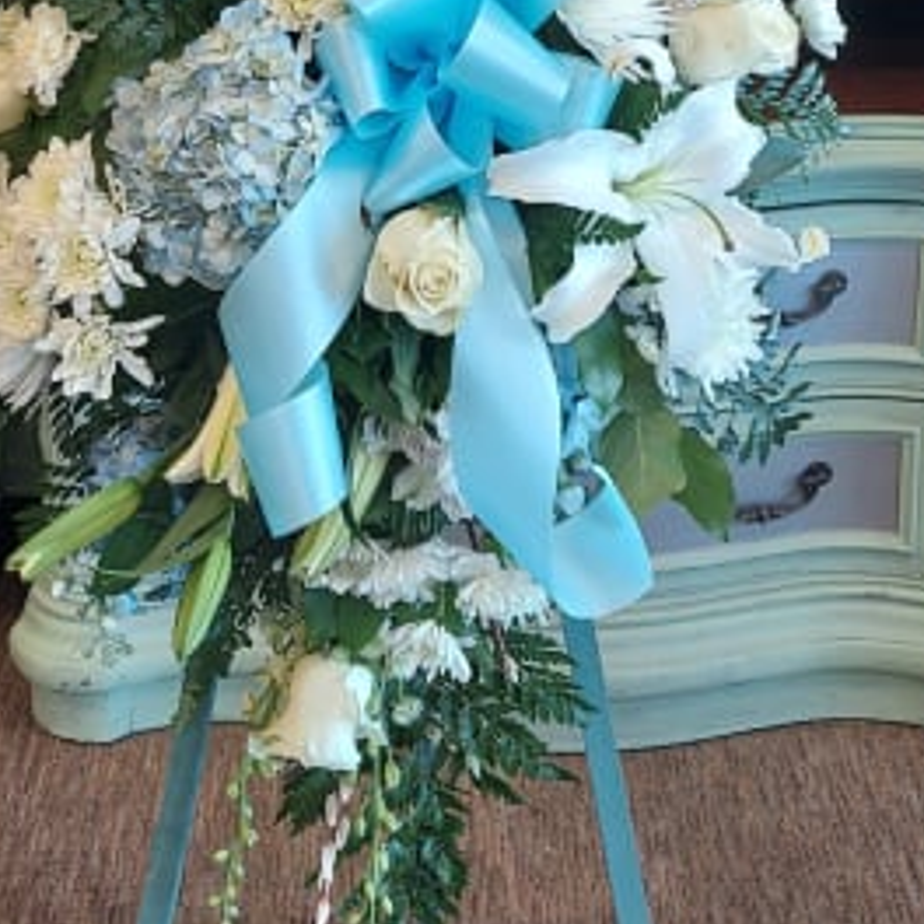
Operator: Let me know the depth of the ribbon tail at (530, 446). Round it.
Robot: 1.7 metres or so.
Operator: What's the distance from my viewpoint to the surface at (547, 85)? Round it.
Robot: Around 1.7 metres.
Operator: What's the camera depth reading for the easel leg at (628, 890)? Round it.
Robot: 1.9 metres or so.
Operator: Depth to the blue ribbon bow, please. Round it.
Robot: Estimated at 1.7 metres.
Operator: Which of the surface at (652, 243) or the surface at (862, 750) is the shorter distance from the camera?
Robot: The surface at (652, 243), it seems.
Operator: What's the z-distance of the white lily at (663, 218) from the camera? Round it.
Robot: That's 1.7 metres.
